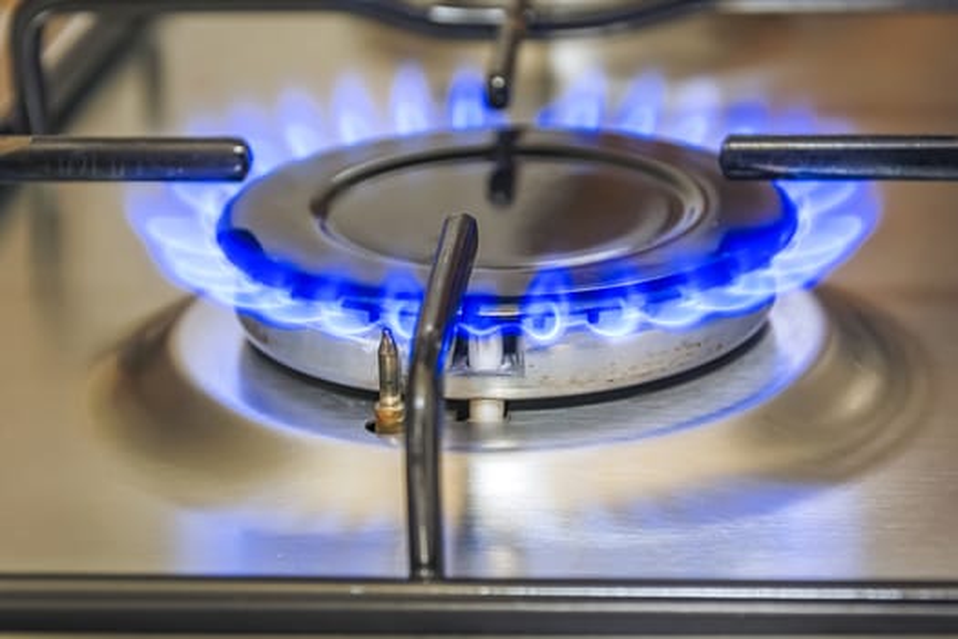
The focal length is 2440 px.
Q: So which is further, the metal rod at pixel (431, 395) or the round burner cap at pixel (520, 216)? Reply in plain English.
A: Farther: the round burner cap
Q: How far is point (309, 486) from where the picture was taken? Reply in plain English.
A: Roughly 0.297 m.
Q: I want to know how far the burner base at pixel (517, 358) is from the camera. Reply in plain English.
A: Roughly 0.306 m from the viewpoint.
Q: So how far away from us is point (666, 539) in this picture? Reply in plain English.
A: Close to 0.285 m.
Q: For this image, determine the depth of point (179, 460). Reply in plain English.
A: The camera is 0.304 m from point (179, 460).
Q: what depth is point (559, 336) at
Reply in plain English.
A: Close to 0.306 m.
